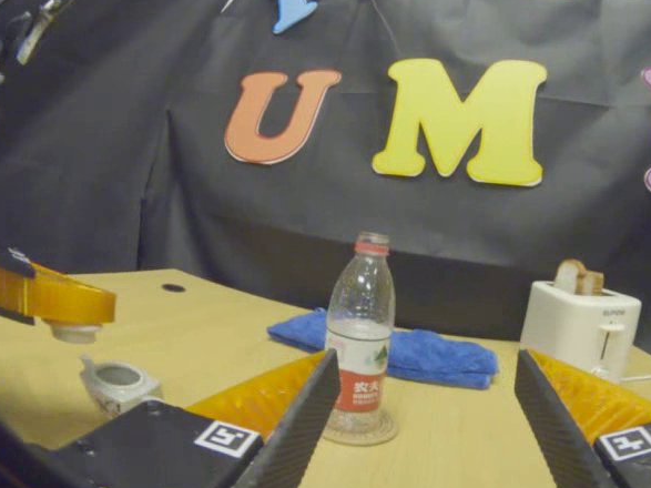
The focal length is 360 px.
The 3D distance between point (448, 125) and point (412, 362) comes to 523 millimetres.
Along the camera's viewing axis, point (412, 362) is 489 millimetres out.
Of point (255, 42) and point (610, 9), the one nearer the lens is point (610, 9).
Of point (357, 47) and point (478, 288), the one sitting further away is point (357, 47).
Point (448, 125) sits 662 millimetres from the camera.
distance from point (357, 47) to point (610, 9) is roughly 680 millimetres
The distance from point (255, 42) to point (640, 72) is 1161 millimetres.
